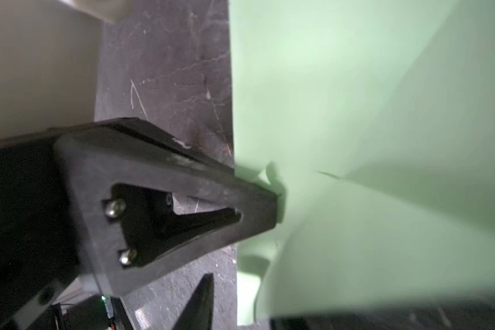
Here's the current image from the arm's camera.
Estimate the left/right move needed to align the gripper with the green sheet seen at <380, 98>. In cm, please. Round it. right by 4
